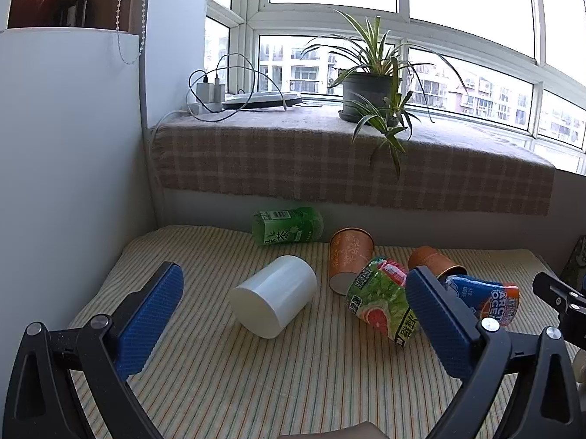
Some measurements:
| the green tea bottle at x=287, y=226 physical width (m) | 0.058 |
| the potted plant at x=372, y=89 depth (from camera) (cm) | 52.7 |
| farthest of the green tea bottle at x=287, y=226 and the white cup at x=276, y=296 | green tea bottle |
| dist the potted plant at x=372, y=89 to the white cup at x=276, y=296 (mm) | 458 |
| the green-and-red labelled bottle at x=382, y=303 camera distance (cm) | 26.3 |
